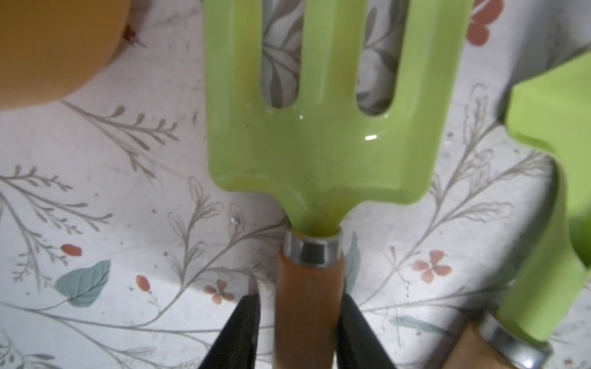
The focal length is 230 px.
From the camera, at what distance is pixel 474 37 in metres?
0.065

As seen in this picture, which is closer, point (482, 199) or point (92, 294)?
point (482, 199)

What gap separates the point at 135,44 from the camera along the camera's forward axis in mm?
68

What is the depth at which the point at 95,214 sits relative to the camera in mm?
88

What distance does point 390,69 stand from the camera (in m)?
0.068

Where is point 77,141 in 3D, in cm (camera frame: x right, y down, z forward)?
(-7.6, -1.4, 7.9)

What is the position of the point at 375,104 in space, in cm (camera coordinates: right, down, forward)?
(2.5, -2.4, 7.2)

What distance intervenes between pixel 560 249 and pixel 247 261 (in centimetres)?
10.4

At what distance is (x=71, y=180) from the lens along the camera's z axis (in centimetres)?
8.4

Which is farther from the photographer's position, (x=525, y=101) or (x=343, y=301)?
(x=343, y=301)

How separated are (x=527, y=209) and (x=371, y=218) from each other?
2.12 inches

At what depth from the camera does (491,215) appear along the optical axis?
83 mm

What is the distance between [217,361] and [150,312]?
61mm

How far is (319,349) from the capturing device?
8.1cm

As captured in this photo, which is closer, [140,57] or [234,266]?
[140,57]

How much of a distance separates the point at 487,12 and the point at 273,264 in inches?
4.00

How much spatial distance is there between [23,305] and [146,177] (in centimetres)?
9.3

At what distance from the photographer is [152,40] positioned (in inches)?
2.65

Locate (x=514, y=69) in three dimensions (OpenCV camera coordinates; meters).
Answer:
(0.064, -0.032, 0.067)

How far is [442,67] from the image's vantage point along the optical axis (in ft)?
0.199

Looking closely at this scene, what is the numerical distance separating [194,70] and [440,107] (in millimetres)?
73
